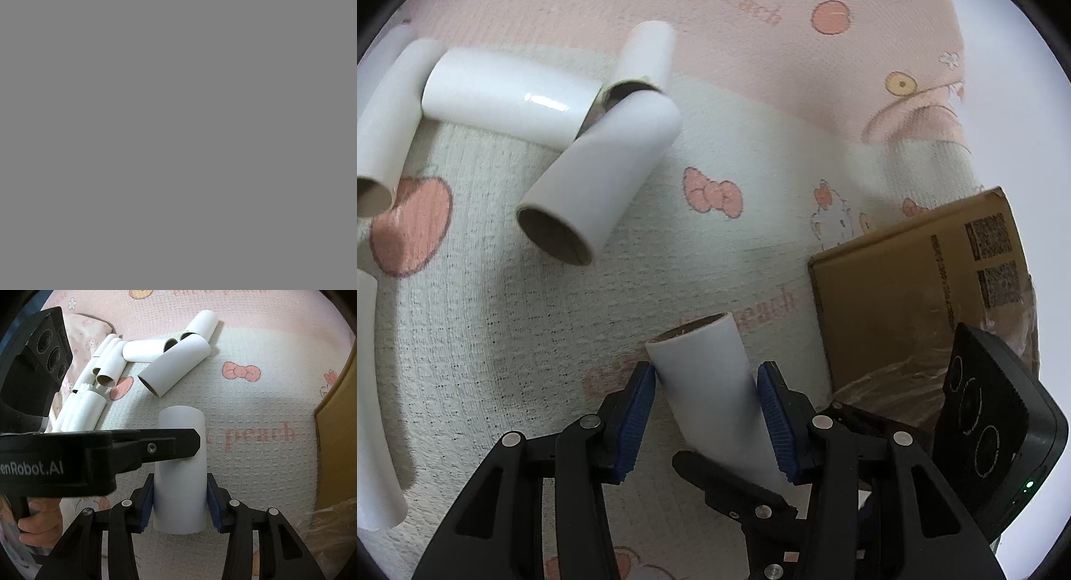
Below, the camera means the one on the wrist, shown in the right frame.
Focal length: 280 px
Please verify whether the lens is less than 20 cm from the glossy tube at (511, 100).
yes
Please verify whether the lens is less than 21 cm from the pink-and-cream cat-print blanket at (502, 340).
yes
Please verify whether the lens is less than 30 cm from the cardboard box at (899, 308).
yes
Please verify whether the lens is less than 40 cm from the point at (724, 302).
yes
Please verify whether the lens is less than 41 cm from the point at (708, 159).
yes
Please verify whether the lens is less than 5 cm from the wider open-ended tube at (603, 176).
no
